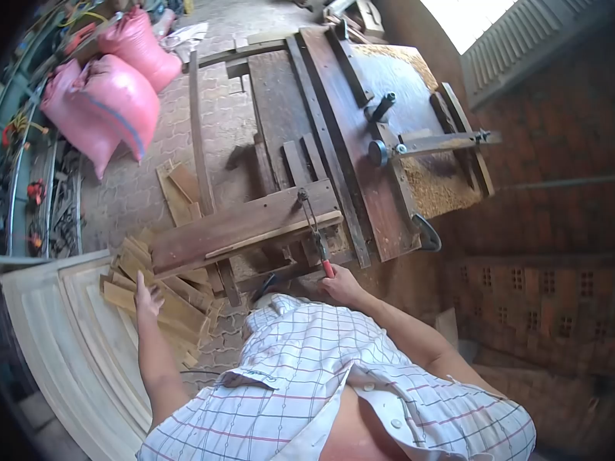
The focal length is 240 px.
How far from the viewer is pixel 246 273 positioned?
53.19 inches

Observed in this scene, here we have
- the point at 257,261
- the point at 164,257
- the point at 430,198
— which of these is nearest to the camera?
the point at 164,257

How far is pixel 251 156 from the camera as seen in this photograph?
1.380 m

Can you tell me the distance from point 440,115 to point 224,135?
1.273m

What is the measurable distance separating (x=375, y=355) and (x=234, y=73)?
1005 millimetres

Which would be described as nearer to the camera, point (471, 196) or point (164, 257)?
point (164, 257)

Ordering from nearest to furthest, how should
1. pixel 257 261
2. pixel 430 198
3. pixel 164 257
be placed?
pixel 164 257 → pixel 430 198 → pixel 257 261

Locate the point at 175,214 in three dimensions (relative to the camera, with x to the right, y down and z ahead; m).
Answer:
(-0.838, -0.099, 1.330)

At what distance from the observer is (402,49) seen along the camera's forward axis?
2.482 ft

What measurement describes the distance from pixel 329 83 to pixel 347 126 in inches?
6.89

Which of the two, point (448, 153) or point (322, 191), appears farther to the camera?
point (448, 153)

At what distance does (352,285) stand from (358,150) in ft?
1.317

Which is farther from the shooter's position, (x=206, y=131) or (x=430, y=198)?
(x=206, y=131)

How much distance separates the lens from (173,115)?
1395 millimetres

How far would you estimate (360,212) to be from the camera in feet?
2.269

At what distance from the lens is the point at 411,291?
1468mm

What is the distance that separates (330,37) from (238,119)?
0.913 m

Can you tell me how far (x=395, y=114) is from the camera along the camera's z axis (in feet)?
2.389

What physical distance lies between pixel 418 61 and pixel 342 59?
1.275 ft

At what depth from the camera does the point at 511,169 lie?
96.6 cm

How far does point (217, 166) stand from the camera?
1.390 metres

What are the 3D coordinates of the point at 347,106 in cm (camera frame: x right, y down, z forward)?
(12.1, -39.7, 67.6)

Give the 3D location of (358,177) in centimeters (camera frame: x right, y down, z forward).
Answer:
(14.8, -15.4, 66.8)
